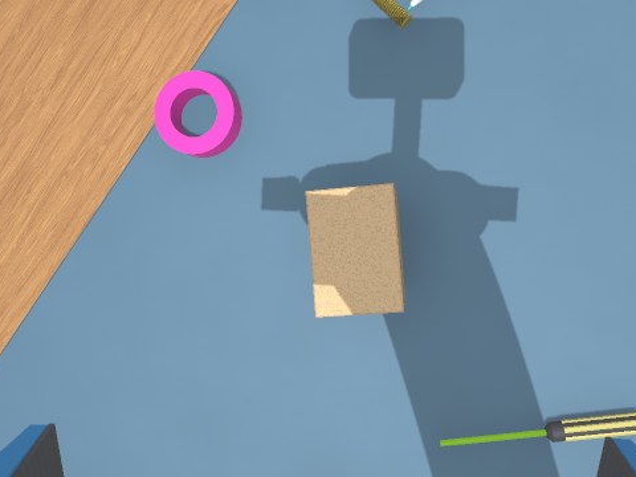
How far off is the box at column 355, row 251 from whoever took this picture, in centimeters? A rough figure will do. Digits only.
28
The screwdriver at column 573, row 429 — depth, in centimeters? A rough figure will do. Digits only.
35
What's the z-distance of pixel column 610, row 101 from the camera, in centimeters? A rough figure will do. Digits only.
36
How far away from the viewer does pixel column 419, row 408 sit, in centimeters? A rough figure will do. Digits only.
38
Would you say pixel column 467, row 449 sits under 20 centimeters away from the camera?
no
